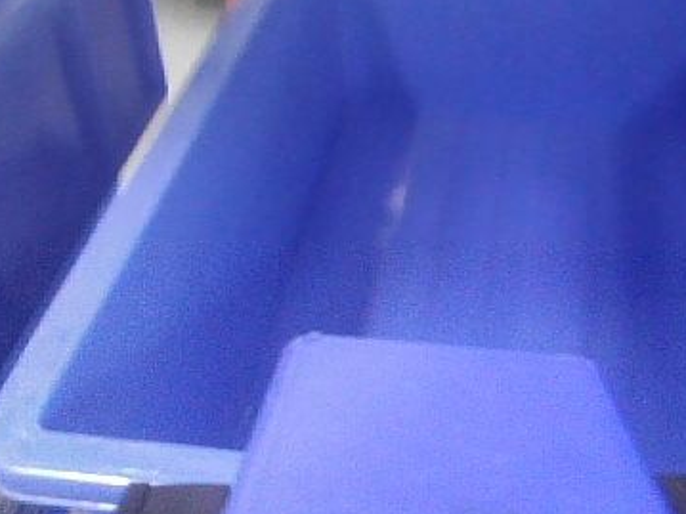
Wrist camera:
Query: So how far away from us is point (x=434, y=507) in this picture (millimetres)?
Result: I'd say 78 millimetres.
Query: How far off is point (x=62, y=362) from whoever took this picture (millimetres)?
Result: 340 millimetres from the camera.
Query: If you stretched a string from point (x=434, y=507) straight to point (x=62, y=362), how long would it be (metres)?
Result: It's about 0.283 metres.
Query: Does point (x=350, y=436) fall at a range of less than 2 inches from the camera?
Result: No
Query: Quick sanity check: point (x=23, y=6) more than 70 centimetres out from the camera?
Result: No
